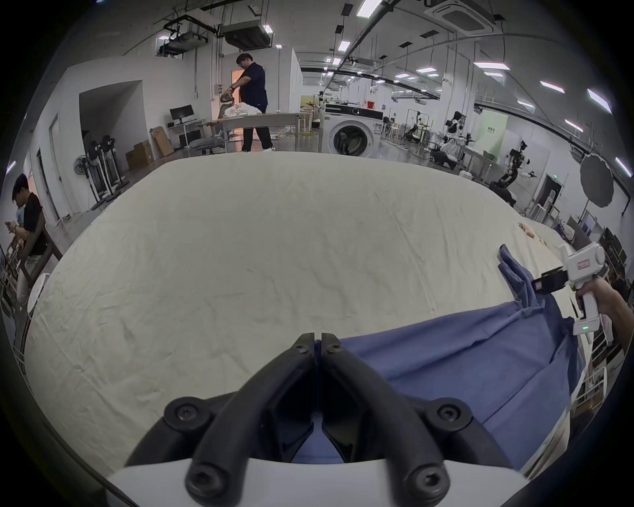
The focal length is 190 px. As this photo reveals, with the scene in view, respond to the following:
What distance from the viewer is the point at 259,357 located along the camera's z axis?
16.9 centimetres

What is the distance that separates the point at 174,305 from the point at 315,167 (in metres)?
0.568

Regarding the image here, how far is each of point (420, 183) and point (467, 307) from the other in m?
0.531

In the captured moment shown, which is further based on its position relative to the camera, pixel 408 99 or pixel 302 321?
pixel 408 99

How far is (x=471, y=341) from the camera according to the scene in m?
0.132

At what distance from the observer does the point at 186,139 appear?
3656 mm

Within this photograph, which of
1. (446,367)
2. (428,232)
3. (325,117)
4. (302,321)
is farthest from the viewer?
(325,117)

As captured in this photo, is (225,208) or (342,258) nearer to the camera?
(342,258)

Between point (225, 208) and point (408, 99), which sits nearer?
point (225, 208)

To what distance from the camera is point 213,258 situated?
26.2 centimetres

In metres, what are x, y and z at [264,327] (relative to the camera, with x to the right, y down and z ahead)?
(-0.059, 0.083, 0.195)

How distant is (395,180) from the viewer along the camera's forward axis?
0.575 metres

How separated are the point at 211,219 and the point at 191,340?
0.826 ft

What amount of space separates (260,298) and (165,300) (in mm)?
139

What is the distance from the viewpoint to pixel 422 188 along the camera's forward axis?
558 mm

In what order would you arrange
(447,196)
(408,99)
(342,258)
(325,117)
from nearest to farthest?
1. (342,258)
2. (447,196)
3. (325,117)
4. (408,99)

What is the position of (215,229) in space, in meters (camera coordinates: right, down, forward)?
(-0.190, -0.044, 0.313)

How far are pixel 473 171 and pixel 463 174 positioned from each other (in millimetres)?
1865

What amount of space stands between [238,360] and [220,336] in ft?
0.117

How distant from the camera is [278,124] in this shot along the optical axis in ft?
4.860

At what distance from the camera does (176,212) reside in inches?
13.85

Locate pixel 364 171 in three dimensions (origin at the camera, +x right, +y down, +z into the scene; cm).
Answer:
(16.5, -29.2, 61.0)

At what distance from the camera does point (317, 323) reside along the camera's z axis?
0.206m
